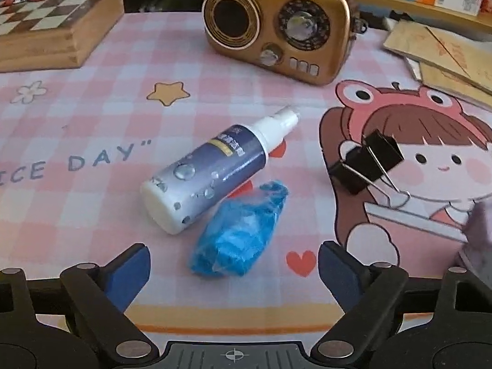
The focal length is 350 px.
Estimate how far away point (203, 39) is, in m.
0.346
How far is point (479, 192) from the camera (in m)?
0.215
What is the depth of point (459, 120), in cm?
27.5
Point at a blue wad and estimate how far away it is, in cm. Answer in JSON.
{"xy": [238, 239], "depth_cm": 15.4}
